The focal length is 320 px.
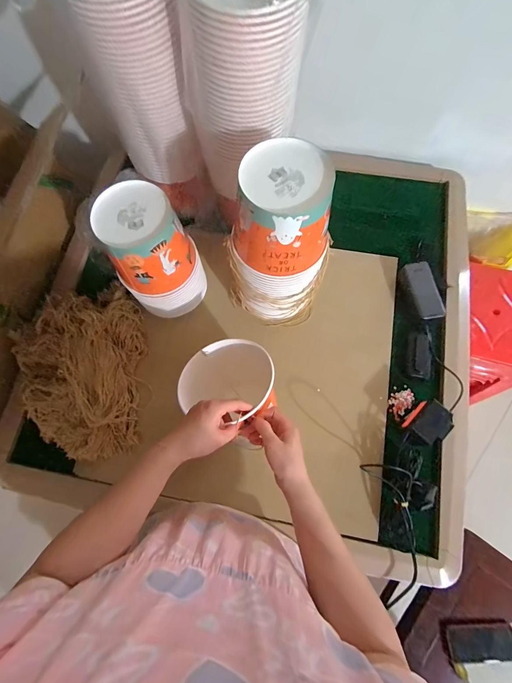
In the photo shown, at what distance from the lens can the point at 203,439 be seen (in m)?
0.419

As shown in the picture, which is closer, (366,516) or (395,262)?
(366,516)

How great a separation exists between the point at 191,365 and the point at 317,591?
36.9 centimetres

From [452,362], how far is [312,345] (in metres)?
0.297

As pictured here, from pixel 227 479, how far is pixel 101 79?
73.2 centimetres

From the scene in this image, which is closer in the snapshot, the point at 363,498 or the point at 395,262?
the point at 363,498

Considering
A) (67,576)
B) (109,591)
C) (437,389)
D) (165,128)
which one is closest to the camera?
(109,591)

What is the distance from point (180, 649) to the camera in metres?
0.243

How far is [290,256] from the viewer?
491 mm

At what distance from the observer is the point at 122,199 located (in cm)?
52.4

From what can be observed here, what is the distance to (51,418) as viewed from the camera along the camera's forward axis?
2.040ft

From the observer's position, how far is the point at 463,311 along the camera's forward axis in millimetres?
704

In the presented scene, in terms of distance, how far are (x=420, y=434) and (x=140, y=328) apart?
0.600m

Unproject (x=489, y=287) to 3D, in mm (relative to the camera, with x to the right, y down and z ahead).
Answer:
(668, -153, 928)

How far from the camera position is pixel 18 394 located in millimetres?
674

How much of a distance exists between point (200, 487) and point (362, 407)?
358mm

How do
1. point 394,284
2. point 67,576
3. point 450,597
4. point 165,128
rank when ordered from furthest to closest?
1. point 450,597
2. point 394,284
3. point 165,128
4. point 67,576

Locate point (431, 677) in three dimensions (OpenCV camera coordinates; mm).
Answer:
(434, 831, 768)

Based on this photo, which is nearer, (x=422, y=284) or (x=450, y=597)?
(x=422, y=284)

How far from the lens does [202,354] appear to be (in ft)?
1.857

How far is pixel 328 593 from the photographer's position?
0.376 meters

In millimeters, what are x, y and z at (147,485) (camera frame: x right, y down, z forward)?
(-137, 183, 392)

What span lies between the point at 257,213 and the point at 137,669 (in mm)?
473
